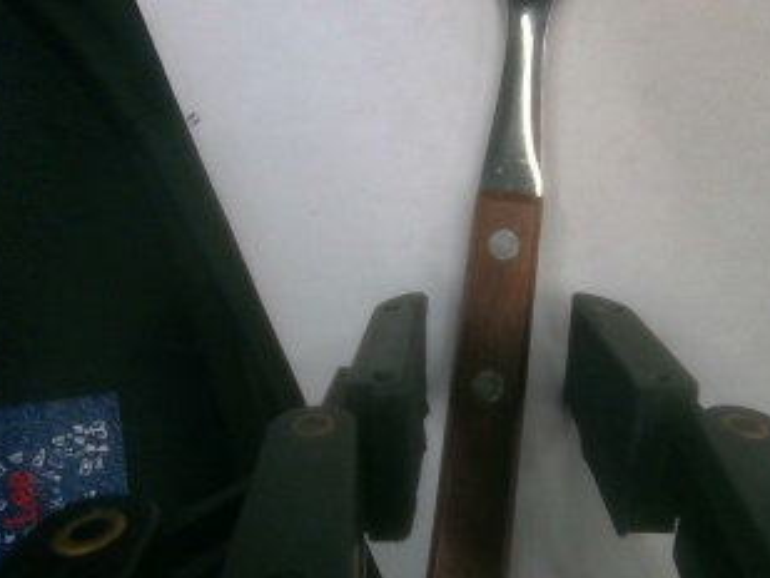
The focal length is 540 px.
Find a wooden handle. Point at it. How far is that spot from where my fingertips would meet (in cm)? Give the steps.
Where the fingertips would meet: pixel (493, 330), depth: about 11.2 cm
Wooden handle: pixel (484, 409), depth: about 8.9 cm
Forward = object depth - fingertip depth = 8.9 - 11.2 = -2.3 cm
Right of the fingertips: about -0.3 cm
Down from the fingertips: about 1.2 cm
Total distance = sqrt(forward^2 + right^2 + down^2) = sqrt((-2.3)^2 + (-0.3)^2 + 1.2^2) = 2.6 cm
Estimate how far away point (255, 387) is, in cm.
11.7
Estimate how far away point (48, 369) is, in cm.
12.1
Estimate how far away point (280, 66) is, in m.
0.118
